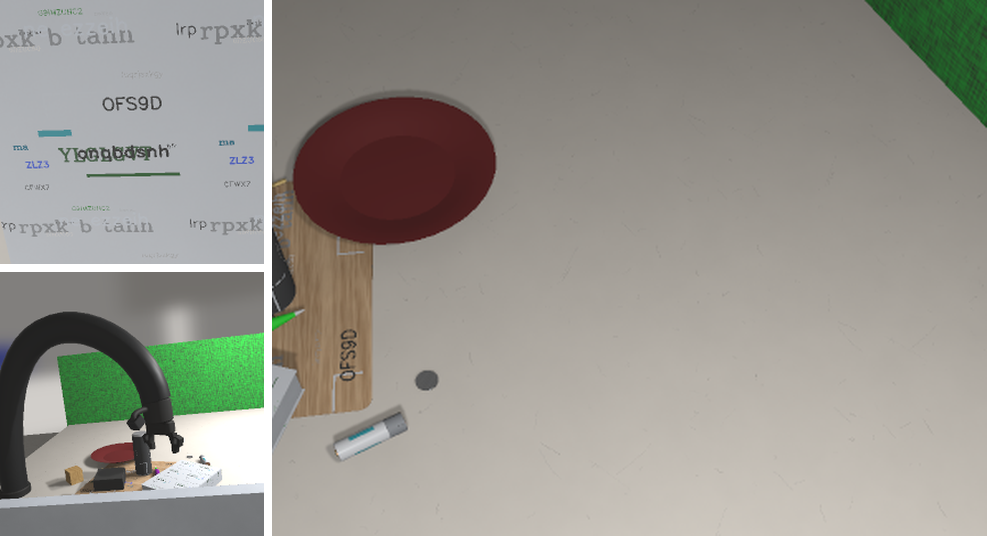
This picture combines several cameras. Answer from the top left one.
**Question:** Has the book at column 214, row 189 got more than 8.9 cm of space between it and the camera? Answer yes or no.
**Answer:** Yes.

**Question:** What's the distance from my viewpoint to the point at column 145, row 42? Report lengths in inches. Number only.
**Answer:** 7.1

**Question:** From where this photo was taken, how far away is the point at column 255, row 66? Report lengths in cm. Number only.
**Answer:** 17.8

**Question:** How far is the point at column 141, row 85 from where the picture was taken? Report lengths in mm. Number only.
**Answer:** 186

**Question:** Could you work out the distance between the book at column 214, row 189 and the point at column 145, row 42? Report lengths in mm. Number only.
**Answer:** 49

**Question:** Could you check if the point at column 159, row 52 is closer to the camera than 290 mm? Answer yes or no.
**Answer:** Yes.

